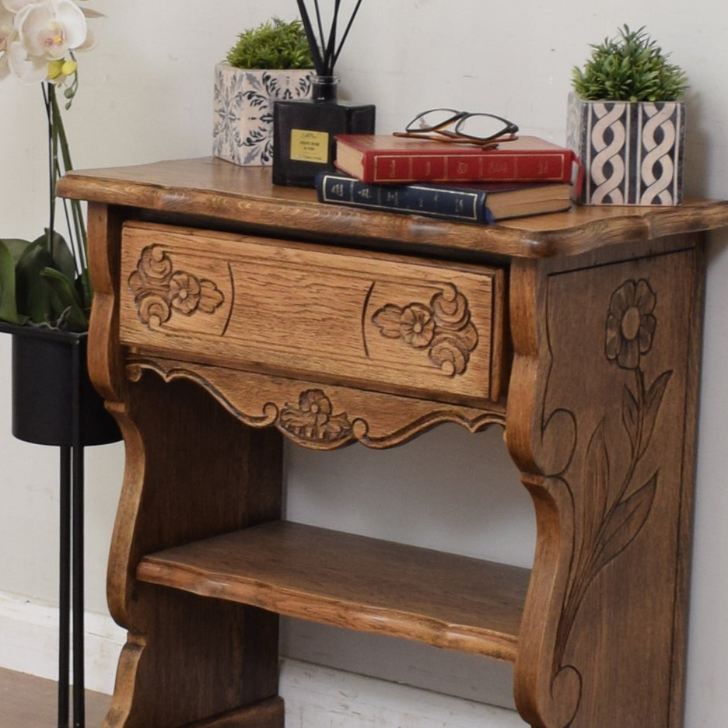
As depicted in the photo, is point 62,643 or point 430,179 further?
point 62,643

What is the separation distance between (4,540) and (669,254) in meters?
1.90

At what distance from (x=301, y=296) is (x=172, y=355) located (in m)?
0.34

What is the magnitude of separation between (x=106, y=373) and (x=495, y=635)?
0.71 m

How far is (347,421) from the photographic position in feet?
13.0

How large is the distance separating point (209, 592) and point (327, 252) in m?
0.66

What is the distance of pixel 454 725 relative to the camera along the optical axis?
4.69 meters

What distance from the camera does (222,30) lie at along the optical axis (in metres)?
4.87

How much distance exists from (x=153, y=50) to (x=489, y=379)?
1.49m

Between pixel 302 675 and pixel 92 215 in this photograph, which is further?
pixel 302 675

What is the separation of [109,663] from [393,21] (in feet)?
4.30

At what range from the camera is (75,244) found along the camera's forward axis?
4844 millimetres

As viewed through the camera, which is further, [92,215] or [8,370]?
[8,370]

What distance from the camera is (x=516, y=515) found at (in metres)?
4.53

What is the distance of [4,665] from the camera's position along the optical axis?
5556mm

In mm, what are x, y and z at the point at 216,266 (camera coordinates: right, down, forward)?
(-187, -124, 4052)

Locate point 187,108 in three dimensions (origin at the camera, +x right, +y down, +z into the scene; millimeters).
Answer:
(-274, -398, 4972)

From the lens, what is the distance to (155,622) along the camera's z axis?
15.0ft

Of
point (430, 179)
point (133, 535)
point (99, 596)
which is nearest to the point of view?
point (430, 179)

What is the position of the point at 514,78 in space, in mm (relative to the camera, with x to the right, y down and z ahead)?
(208, -394, 4405)

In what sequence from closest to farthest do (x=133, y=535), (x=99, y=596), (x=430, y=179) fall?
(x=430, y=179) → (x=133, y=535) → (x=99, y=596)

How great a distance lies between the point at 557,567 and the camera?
381cm

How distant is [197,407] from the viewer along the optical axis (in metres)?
4.61
